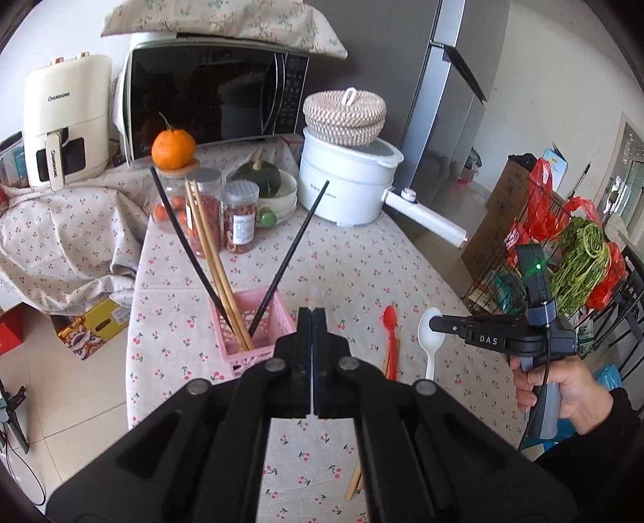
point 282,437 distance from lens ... 9 inches
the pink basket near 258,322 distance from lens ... 10 inches
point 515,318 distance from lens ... 8 inches
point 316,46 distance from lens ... 18 inches
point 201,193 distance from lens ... 13 inches
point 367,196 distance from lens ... 20 inches
